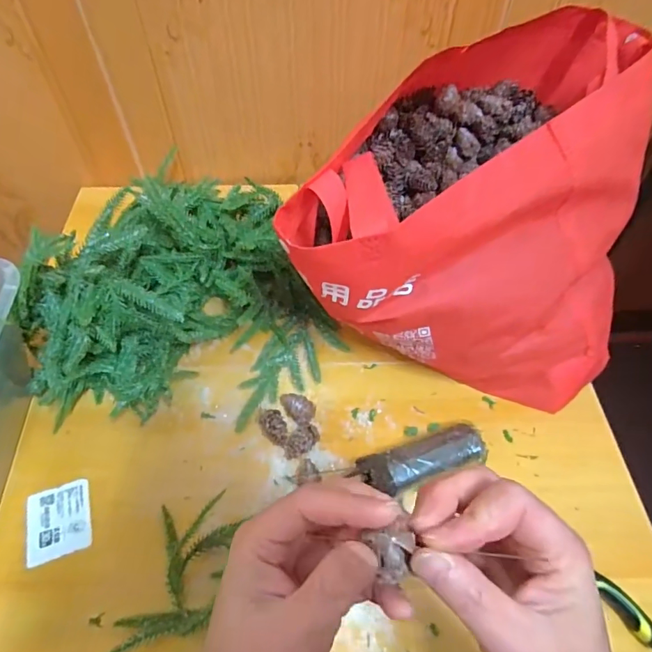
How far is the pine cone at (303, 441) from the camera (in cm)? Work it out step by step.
Edge pixels: (285, 455), (315, 427)
True span ≈ 3.7 cm
Span in the image = √((315 - 285)² + (455 - 427)²) = 41 px
Focal length ≈ 460 px
Depth = focal length · true span / span in the image = 460 · 3.7 / 41 = 41.5 cm
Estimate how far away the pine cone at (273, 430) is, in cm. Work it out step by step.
Edge pixels: (263, 409), (283, 446)
True span ≈ 3.9 cm
Span in the image = √((283 - 263)² + (446 - 409)²) = 42 px
Depth = focal length · true span / span in the image = 460 · 3.9 / 42 = 42.7 cm
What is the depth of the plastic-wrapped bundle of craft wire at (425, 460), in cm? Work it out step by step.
Edge pixels: (350, 477), (478, 430)
True span ≈ 11.7 cm
Span in the image = √((478 - 350)² + (477 - 430)²) = 136 px
Depth = focal length · true span / span in the image = 460 · 11.7 / 136 = 39.6 cm
